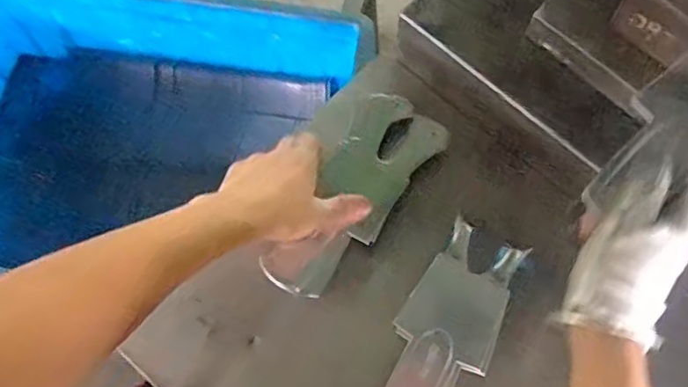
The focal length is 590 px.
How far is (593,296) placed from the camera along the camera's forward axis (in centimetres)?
31.1

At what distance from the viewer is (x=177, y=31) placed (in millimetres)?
653

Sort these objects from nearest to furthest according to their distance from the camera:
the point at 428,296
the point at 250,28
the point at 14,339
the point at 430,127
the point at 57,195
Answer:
the point at 14,339, the point at 428,296, the point at 430,127, the point at 250,28, the point at 57,195

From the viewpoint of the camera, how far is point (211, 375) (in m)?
0.49

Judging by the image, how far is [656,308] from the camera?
324mm

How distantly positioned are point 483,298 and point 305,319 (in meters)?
0.14

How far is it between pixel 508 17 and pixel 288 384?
13.83 inches

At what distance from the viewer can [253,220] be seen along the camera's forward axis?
0.42 metres

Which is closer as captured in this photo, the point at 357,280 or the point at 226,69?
the point at 357,280

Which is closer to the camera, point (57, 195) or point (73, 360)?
point (73, 360)

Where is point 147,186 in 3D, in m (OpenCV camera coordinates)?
(-0.216, -0.008, 0.684)

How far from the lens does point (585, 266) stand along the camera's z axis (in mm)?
323

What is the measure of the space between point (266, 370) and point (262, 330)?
0.03m

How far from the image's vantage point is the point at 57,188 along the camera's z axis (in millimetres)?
698

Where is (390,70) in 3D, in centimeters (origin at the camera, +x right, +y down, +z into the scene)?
(4.4, -11.3, 54.8)

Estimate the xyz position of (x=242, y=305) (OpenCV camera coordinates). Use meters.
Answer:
(-0.081, 0.092, 0.494)

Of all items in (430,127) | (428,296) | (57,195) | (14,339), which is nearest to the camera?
(14,339)

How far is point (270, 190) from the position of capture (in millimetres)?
441

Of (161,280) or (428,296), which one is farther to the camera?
(428,296)

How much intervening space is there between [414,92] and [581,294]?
0.27 meters

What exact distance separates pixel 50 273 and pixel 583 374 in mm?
298

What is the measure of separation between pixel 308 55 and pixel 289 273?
271mm

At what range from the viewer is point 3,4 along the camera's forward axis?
674 millimetres
